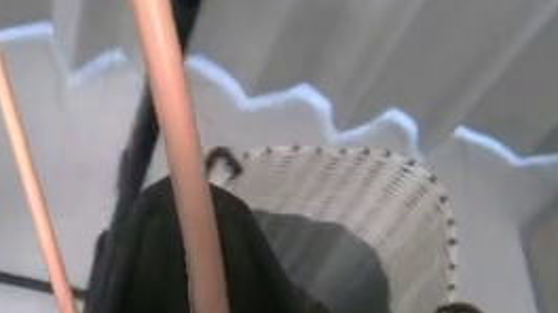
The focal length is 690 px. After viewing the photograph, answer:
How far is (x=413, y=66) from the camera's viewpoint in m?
1.420

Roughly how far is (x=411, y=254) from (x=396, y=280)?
0.042m

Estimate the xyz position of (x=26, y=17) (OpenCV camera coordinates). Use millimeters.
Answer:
(-509, -285, 1332)

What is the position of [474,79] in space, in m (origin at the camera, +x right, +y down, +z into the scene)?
(0.357, -0.143, 1.415)

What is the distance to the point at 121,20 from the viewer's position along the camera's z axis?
132.0 centimetres

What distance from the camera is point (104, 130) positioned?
1.292m

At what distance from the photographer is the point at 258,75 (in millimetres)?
1403

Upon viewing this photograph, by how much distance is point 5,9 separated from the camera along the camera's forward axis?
4.244 ft

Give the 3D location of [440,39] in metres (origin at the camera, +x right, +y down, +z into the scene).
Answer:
(0.285, -0.213, 1.369)

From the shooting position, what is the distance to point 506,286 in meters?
1.381

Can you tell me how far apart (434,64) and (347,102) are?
6.87 inches

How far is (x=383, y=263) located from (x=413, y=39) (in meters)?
0.526

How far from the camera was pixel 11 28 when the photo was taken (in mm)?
1333

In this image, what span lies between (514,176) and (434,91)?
0.809 feet

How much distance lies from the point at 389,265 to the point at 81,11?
70.9 cm

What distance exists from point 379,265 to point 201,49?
0.644 metres

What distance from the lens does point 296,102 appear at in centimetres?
149.7

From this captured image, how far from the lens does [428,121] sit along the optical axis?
153.0 cm
